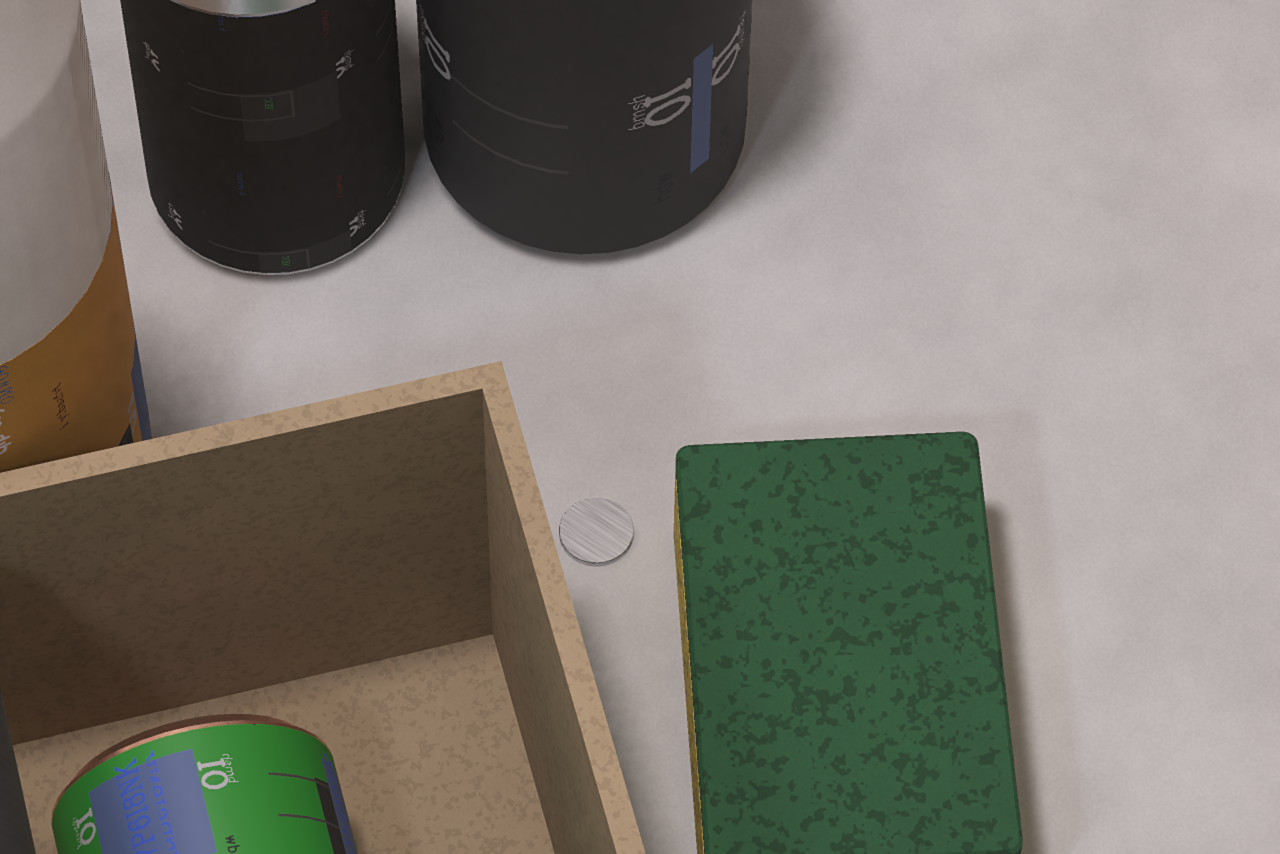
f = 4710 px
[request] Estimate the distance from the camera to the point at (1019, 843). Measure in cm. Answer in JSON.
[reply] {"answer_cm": 107.2}
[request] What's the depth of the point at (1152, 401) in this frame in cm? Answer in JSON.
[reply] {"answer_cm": 117.7}
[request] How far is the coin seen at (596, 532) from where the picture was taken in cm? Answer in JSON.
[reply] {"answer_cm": 115.5}
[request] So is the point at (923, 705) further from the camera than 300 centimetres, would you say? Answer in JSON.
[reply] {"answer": false}
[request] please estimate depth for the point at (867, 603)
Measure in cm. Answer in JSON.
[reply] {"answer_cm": 110.2}
